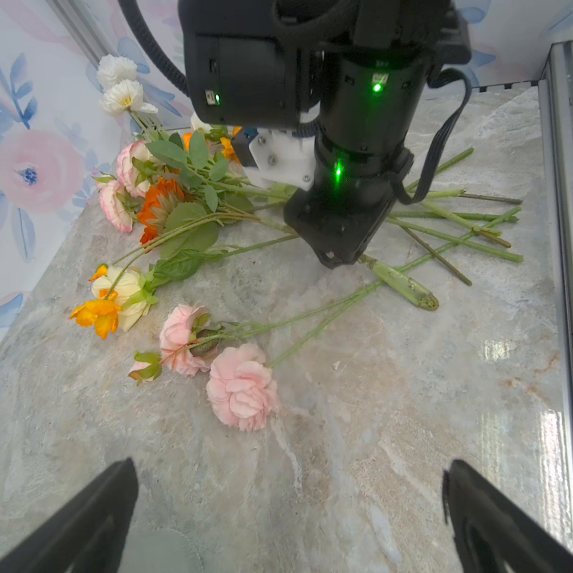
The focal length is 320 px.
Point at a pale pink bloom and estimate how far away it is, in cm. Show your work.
Position in the image: (179, 359)
Opposite edges: (179, 305), (188, 375)
Apparent size = sqrt((188 - 179)^2 + (375 - 305)^2) = 71 px
Physical size ≈ 7.1 cm
Distance from the camera = focal length * physical size / apparent size = 320 * 7.1 / 71 = 32.0 cm
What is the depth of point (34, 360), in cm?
45.6
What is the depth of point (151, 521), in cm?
30.7
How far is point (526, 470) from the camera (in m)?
0.241
